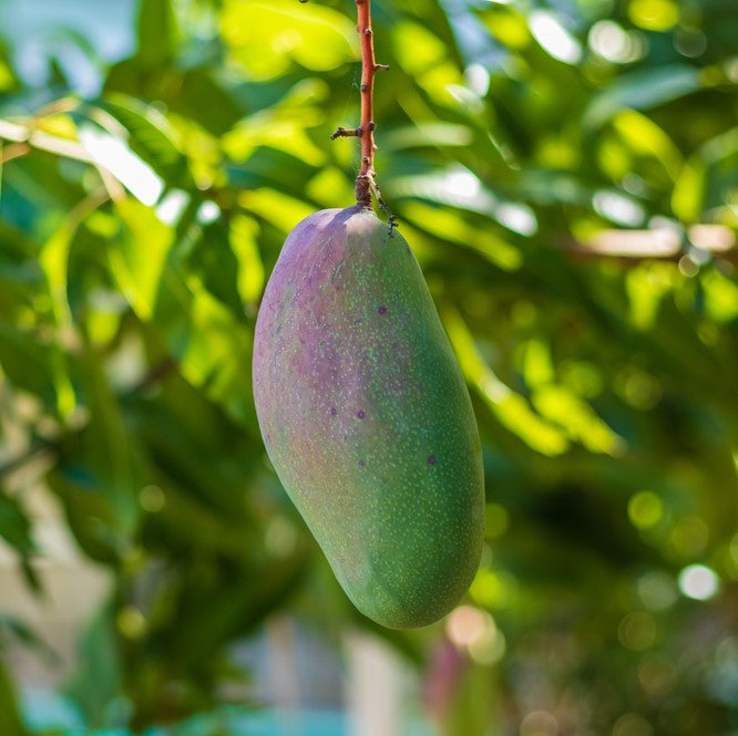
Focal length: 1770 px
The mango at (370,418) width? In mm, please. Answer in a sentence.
A grasp on the mango at (370,418) requires a jaw opening of about 64 millimetres.
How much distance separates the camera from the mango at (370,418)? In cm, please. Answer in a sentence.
The mango at (370,418) is at a depth of 54.4 centimetres.
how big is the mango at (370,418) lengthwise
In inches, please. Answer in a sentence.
Along its longest axis, the mango at (370,418) measures 5.2 inches.
